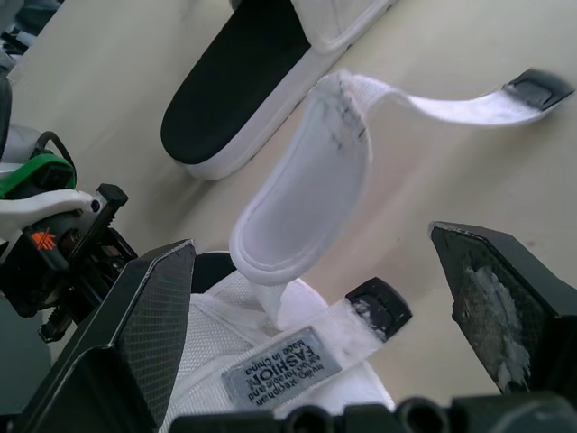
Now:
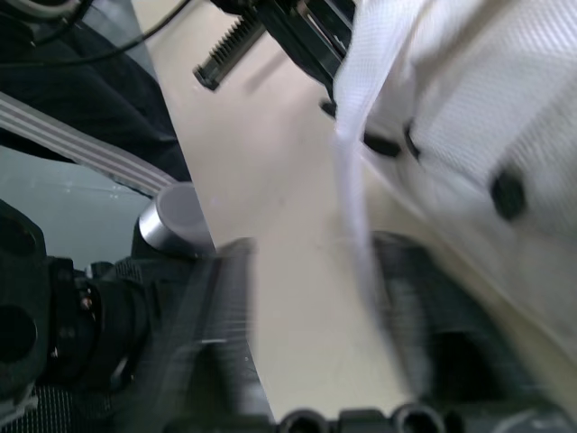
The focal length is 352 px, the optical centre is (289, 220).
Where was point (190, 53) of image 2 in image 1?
hidden
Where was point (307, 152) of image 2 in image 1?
hidden
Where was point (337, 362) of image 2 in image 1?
out of view
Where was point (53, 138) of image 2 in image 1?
out of view
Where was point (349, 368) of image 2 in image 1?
out of view
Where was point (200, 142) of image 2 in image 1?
hidden
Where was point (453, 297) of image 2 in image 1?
on the gripper
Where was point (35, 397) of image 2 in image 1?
out of view
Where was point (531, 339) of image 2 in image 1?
out of view
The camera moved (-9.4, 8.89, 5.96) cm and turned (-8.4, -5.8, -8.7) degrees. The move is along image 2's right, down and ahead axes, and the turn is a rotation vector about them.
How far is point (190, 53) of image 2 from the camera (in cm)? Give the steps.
In image 1: hidden, so can't triangulate
Depth ≈ 26.3 cm
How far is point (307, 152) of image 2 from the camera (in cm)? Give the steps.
In image 1: hidden, so can't triangulate
Depth ≈ 18.3 cm
